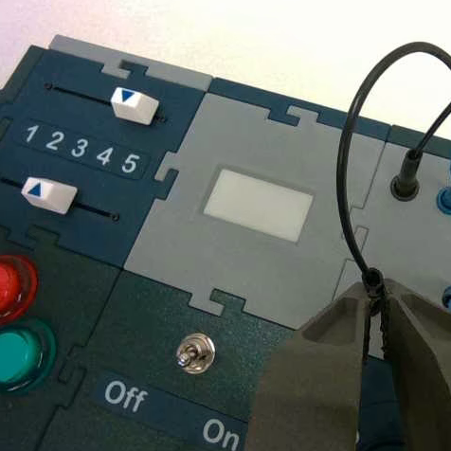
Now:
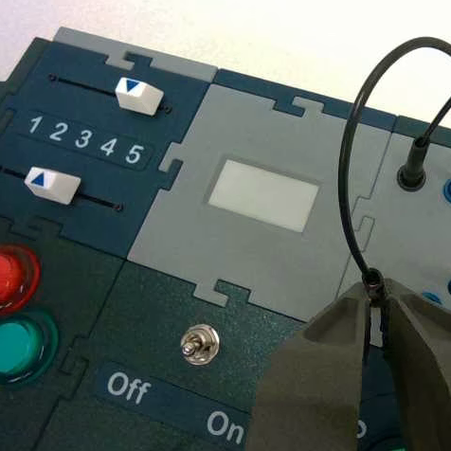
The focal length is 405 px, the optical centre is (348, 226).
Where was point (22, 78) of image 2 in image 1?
[18, 86]
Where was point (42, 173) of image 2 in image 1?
[38, 184]
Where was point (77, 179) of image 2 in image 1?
[73, 189]
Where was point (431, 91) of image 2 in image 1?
[427, 96]
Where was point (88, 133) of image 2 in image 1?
[84, 142]
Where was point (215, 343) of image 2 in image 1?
[211, 352]
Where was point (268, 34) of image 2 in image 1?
[264, 38]
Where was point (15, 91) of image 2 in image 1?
[11, 100]
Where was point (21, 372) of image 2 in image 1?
[19, 381]
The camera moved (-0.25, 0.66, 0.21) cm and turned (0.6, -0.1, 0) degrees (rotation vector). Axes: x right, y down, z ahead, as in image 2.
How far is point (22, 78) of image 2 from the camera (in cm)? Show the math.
Match in image 1: (18, 86)
Lens distortion: too large to triangulate
Depth ≈ 21.7 cm
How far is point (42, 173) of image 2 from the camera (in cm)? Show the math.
Match in image 1: (38, 184)
Lens distortion: small
With the camera's turn undone = (38, 184) rotated by (-0.6, 0.1, 0) degrees = (39, 188)
Parallax in y = 188 − 173 = 15 px
Pixels from centre = 188 − 226 = -38 px
Depth = (focal length × move down − pixels from centre × move ahead) ÷ parallax = (405 × 0.66 − (-38) × 0.21) ÷ 15 = (267.3 − (-7.98)) ÷ 15 = 275.28 ÷ 15 = 18.4 cm
